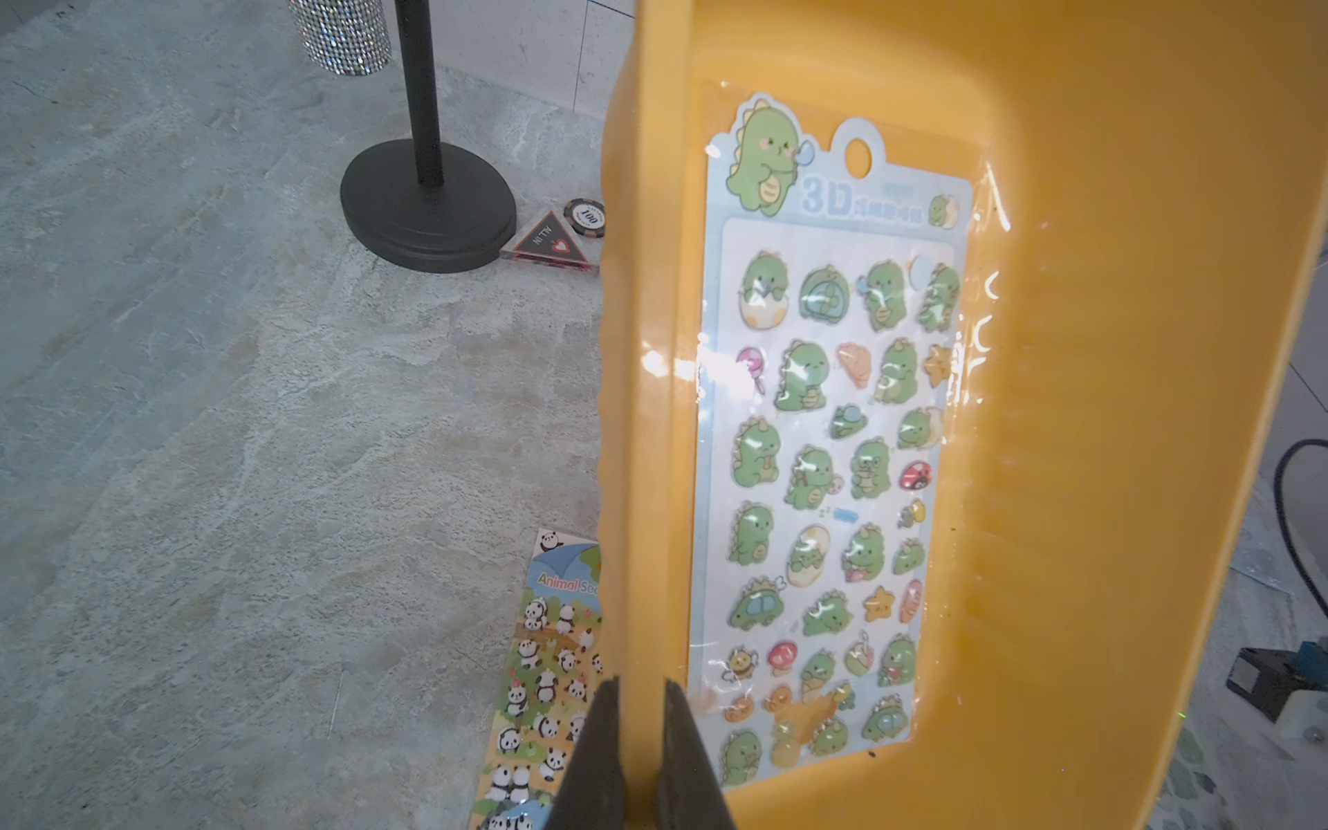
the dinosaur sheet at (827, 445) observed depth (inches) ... 6.0
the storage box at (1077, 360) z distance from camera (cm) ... 15.1
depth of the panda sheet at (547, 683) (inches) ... 8.2
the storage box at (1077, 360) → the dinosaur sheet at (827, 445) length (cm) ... 8.5
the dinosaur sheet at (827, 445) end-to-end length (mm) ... 208
